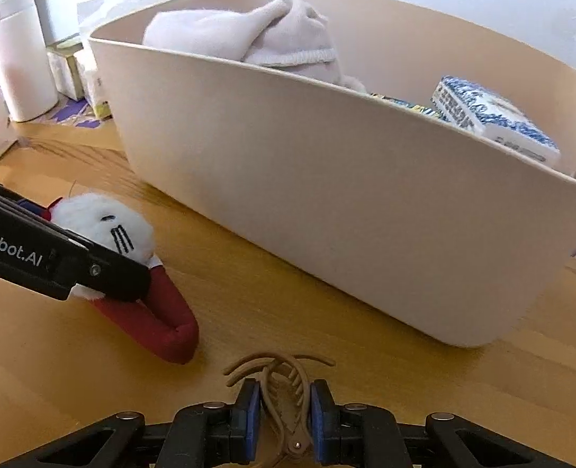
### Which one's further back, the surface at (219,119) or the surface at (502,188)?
The surface at (219,119) is further.

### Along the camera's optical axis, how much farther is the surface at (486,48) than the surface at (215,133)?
Roughly 7.0 centimetres farther from the camera.

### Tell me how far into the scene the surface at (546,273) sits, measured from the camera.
That's 13.1 centimetres.

